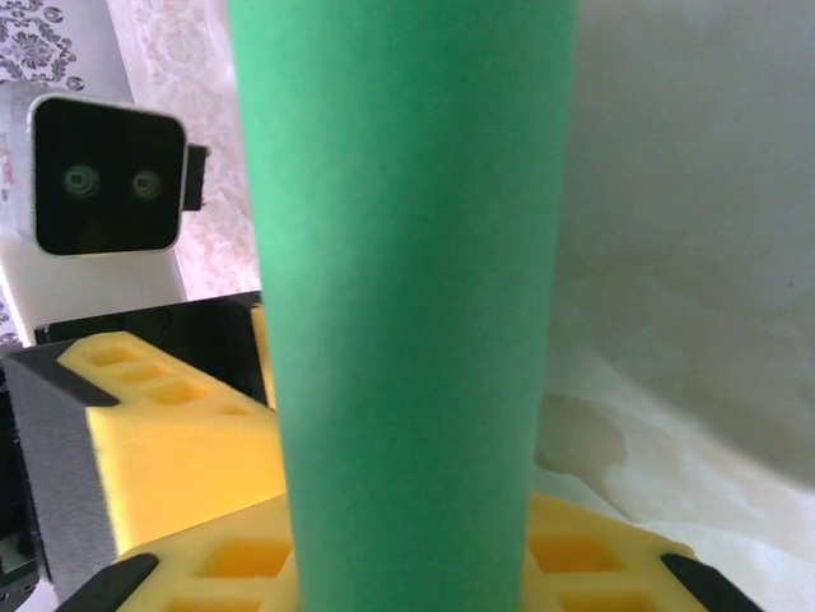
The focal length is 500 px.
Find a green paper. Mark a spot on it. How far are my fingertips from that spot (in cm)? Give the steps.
Where the fingertips would meet: pixel (411, 501), depth ≈ 9.3 cm
Green paper: pixel (405, 120), depth ≈ 3.9 cm
Ahead = object depth - fingertip depth = 3.9 - 9.3 = -5.4 cm
Right of the fingertips ≈ -0.1 cm
Down from the fingertips ≈ -5.0 cm
Distance = √(ahead² + right² + down²) = √((-5.4)² + (-0.1)² + (-5.0)²) = 7.4 cm
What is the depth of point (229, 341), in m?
0.17
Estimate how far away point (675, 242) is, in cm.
9.0
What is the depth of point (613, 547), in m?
0.07
